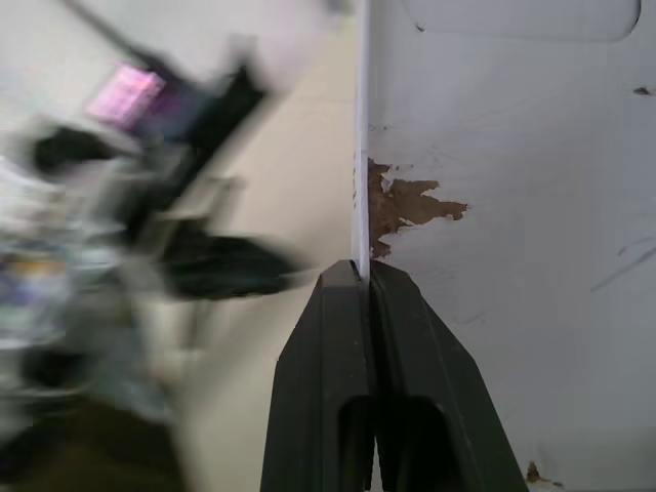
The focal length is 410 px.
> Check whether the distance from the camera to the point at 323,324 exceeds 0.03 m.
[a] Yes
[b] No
a
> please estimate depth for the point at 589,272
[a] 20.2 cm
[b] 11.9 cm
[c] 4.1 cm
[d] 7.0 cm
b
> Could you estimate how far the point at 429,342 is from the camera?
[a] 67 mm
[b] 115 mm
a
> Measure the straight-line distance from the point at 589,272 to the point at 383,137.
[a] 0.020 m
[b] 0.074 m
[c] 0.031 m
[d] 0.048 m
b
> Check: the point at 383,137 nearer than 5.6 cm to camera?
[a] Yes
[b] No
b
